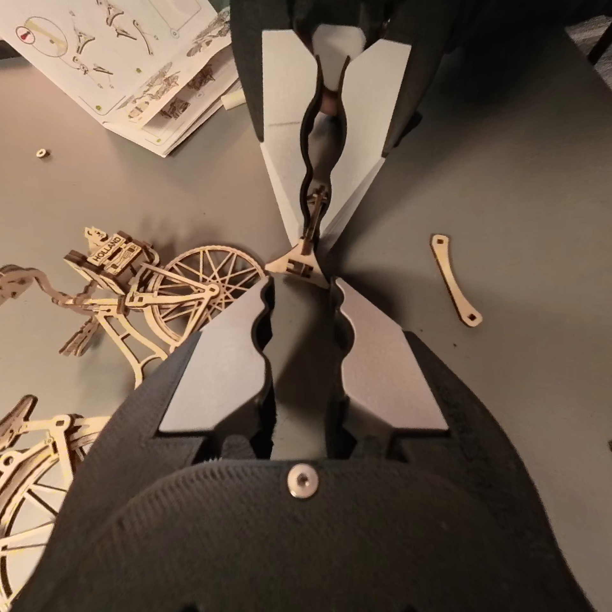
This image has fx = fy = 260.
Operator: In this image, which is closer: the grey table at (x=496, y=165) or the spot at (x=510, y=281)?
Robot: The spot at (x=510, y=281).
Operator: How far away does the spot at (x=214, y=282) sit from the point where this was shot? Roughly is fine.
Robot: 15 centimetres.
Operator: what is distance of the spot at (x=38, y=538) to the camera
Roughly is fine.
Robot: 10 centimetres.
